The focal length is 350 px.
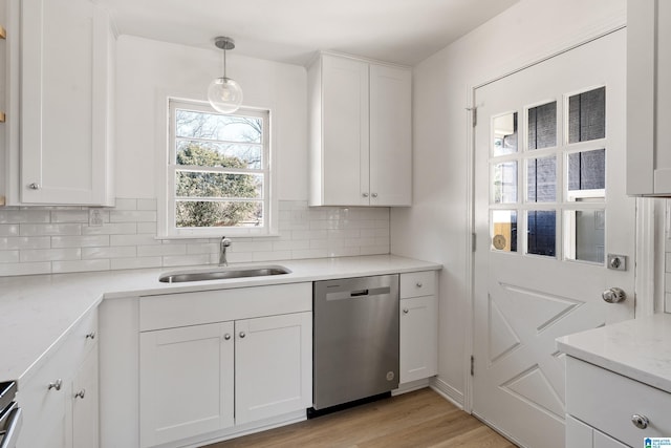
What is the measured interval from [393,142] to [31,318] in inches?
93.7

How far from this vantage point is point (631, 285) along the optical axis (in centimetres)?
149

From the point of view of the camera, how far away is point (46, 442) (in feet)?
3.46

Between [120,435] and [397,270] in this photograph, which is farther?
[397,270]

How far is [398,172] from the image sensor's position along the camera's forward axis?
2.79 metres

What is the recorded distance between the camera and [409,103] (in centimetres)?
281

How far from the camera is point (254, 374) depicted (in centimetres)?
201

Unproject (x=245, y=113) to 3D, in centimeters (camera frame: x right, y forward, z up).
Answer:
(-70, 271, 86)

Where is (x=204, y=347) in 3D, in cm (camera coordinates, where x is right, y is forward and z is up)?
(-71, 189, -67)

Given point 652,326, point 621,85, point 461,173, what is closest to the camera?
point 652,326

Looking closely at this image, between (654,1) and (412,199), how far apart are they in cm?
187

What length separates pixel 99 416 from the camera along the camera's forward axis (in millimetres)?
1713

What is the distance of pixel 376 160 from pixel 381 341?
134 cm

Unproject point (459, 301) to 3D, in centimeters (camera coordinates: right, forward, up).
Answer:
(85, 239, -53)

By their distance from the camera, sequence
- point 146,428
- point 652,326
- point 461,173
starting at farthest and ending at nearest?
point 461,173
point 146,428
point 652,326

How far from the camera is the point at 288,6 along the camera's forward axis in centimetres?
202

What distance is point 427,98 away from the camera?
2691 mm

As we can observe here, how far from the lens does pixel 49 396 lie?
107 cm

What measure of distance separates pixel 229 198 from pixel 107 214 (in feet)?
2.60

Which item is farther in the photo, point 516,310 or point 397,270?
point 397,270

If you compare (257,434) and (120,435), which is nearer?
(120,435)

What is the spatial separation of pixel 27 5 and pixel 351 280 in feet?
7.40

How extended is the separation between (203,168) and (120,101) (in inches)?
26.2
